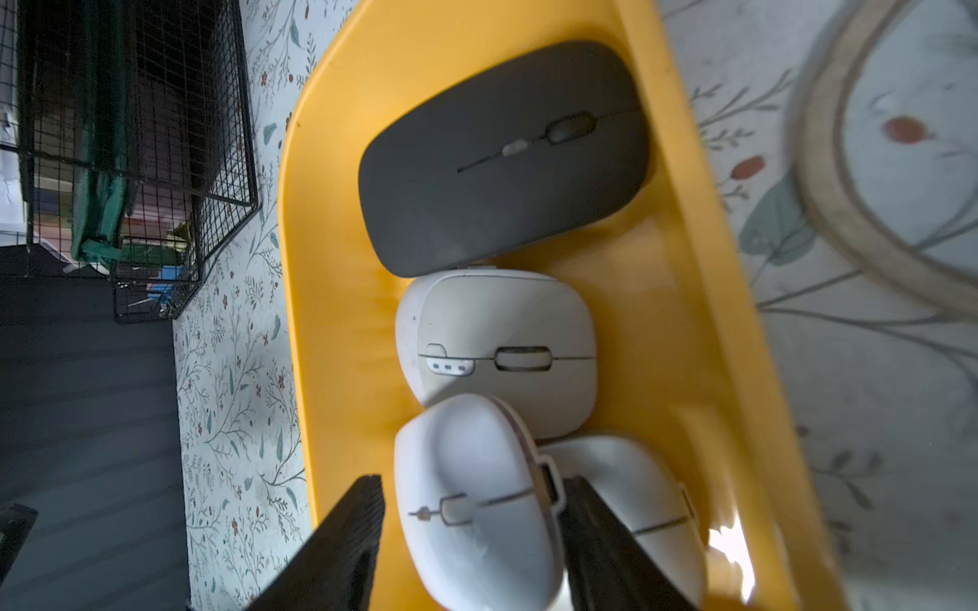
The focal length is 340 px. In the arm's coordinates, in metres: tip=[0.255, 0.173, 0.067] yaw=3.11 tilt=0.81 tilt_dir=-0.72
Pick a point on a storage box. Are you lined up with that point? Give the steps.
Storage box: pixel (327, 264)
Going straight down, the gripper lands at: (475, 494)
Offset right in the image ≈ -0.109 m
Offset up in the image ≈ 0.068 m
Image right, in the arm's axes = (cos(yaw), sin(yaw)) = (cos(3.11), sin(3.11)) = (-1.000, 0.032)
Image up, in the arm's axes = (-sin(yaw), cos(yaw)) = (-0.032, -1.000)
Move = offset right × image right + offset up × image up = -0.109 × (-1.000, 0.032) + 0.068 × (-0.032, -1.000) = (0.107, -0.071) m
New position = tip + move = (0.255, 0.173) + (0.107, -0.071) = (0.362, 0.102) m
Distance to move = √(0.107² + (-0.071)²) = 0.128 m
Lined up (within 0.02 m)? 0.128 ≥ 0.02, so no
